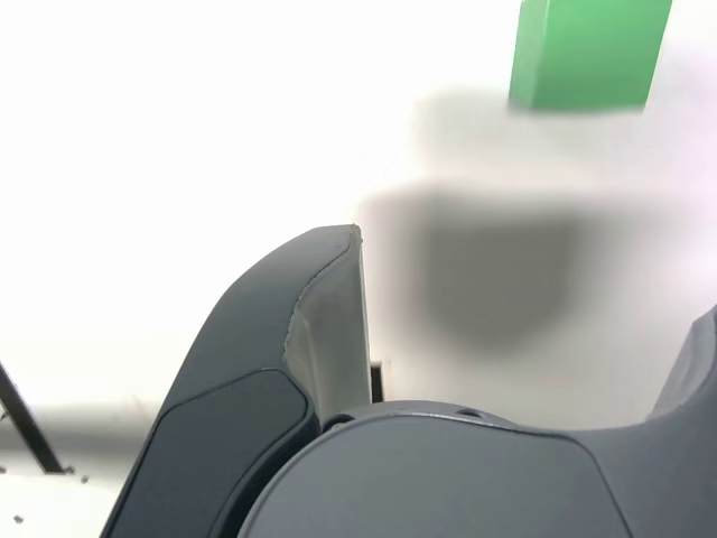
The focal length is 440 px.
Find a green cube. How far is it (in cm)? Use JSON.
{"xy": [588, 50], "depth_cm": 15.0}
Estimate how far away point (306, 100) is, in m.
0.205
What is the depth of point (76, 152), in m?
0.229
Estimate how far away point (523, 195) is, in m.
0.215
